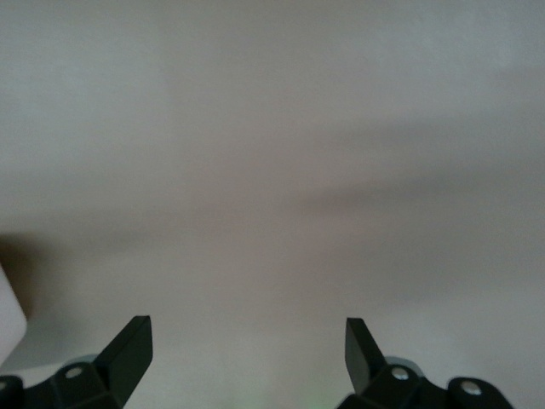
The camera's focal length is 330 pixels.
Of the spot at (110, 72) and the spot at (275, 308), the one with the larger depth is the spot at (275, 308).
The z-distance from the camera to the spot at (139, 234) is 0.515 m.
The camera is separated from the spot at (312, 91) by 0.462 m.
Of the pair the spot at (286, 77) and the spot at (134, 256), the one farther out is the spot at (134, 256).
The depth of the spot at (85, 227) is 0.506 m.
distance from the spot at (312, 91) to the spot at (85, 227) is roughly 0.398 m
